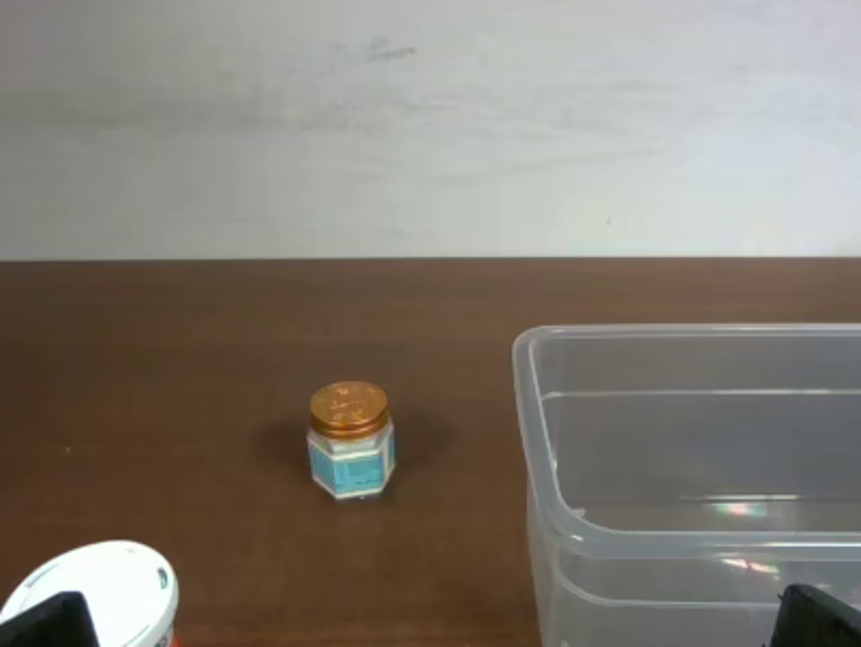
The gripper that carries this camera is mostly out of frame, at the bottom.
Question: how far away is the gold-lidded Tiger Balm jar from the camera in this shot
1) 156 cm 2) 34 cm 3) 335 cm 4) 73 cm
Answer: 2

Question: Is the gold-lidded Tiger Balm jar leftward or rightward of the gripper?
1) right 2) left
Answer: 2

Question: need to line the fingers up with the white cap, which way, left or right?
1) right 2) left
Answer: 2

